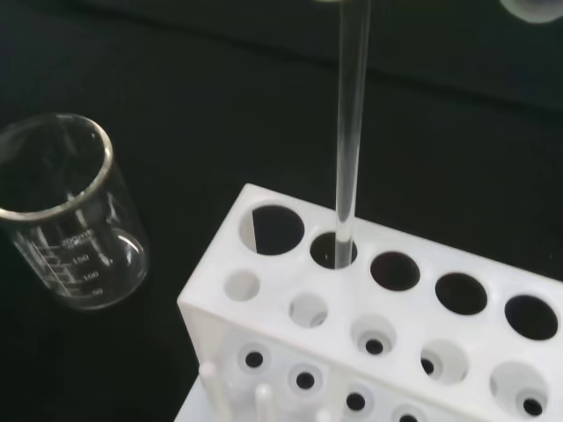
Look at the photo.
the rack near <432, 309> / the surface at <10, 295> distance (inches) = 9.8
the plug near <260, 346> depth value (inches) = Not in view
